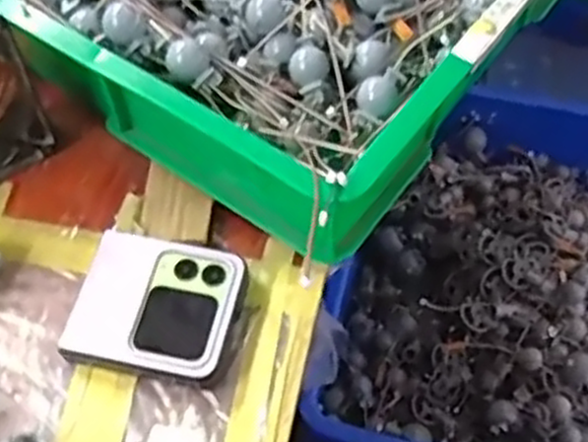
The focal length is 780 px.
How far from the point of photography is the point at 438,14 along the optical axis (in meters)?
0.52

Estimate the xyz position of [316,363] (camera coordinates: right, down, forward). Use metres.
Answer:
(0.023, 0.145, 0.795)

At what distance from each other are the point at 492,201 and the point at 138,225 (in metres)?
0.65

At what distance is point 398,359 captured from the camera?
2.918 ft

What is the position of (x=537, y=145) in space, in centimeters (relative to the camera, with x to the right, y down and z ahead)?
(33.6, -10.4, 107.5)

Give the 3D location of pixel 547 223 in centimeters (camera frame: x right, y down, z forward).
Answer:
(29.7, 0.3, 91.4)

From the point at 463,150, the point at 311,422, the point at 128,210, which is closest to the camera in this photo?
the point at 128,210

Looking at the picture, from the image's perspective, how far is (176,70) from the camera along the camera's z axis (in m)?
0.47

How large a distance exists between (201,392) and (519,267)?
1.634ft

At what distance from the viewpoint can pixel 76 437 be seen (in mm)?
413

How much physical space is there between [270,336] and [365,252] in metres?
0.56

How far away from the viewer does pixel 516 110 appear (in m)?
1.04

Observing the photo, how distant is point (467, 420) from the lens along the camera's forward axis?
2.742 feet

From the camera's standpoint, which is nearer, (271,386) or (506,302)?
(271,386)

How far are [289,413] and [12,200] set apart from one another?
0.742 feet

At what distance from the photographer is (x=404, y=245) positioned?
38.25 inches

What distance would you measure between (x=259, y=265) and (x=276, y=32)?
6.06 inches

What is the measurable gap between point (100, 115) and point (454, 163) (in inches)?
23.97

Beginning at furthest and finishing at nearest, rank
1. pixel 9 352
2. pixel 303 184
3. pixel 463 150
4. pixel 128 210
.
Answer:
pixel 463 150 → pixel 128 210 → pixel 9 352 → pixel 303 184

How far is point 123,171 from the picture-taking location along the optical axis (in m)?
0.51

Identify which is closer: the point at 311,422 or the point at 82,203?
the point at 82,203

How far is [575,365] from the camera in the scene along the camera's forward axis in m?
0.81
